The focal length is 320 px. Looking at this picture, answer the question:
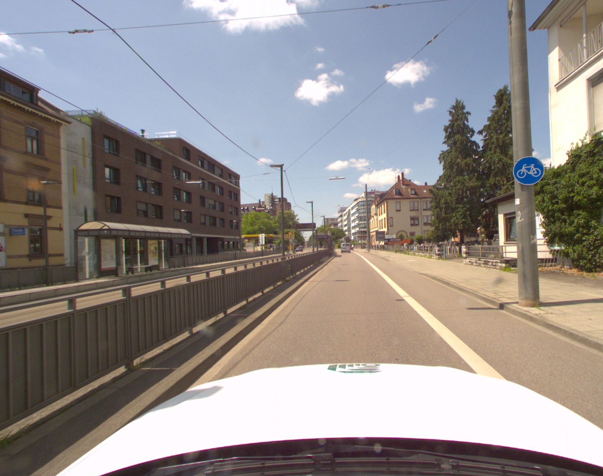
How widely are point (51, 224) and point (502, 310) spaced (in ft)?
108

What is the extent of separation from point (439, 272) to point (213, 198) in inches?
1963

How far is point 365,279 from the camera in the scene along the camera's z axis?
13484 millimetres

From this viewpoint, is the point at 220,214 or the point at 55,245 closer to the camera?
the point at 55,245

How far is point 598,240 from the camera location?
9275 mm

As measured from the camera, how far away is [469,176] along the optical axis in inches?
1257

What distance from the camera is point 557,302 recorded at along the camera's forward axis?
20.5 ft

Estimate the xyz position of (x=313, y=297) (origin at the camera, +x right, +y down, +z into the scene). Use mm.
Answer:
(405, 1654, 9021)

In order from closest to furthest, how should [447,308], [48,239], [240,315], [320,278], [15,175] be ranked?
[240,315] → [447,308] → [320,278] → [15,175] → [48,239]

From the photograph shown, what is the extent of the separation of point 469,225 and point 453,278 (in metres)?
20.1

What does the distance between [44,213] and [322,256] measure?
21.9 m

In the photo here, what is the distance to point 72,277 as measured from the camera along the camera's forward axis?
18.0m

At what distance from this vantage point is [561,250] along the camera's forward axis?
34.9 feet

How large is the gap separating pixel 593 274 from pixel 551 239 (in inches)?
89.1

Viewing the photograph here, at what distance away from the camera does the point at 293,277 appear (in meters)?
14.1

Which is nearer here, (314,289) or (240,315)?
(240,315)

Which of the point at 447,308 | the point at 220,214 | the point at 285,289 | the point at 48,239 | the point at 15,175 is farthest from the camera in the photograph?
the point at 220,214

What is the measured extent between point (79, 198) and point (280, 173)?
26038 millimetres

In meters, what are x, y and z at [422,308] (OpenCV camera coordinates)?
(2.77, 1.58, 7.00)

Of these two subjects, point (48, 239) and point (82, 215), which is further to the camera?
point (82, 215)

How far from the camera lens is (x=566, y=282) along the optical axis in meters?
8.71

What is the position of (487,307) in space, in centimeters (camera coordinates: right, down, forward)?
(423, 155, 674)

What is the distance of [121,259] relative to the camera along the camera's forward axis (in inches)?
841
